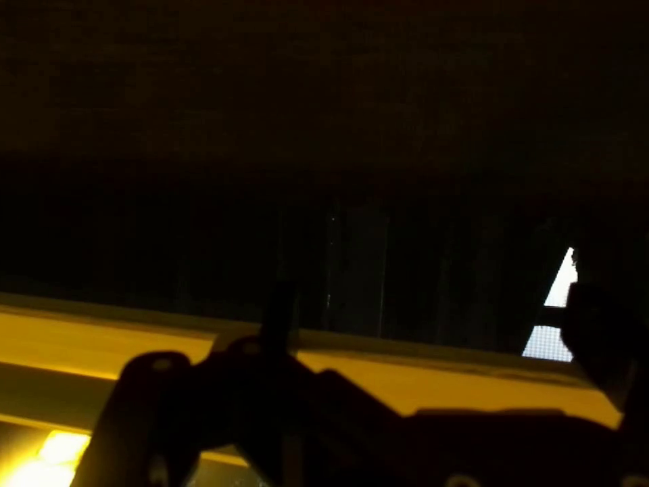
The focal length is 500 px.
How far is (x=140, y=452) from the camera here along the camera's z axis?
8.4 centimetres

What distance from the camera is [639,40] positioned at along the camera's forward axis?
0.606ft

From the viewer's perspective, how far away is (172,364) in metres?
0.11

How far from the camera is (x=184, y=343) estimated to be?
167mm

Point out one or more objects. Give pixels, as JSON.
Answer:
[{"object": "window", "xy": [425, 382]}]

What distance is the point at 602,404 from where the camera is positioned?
0.464 feet

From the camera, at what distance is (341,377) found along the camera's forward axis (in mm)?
97

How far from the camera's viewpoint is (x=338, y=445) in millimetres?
83
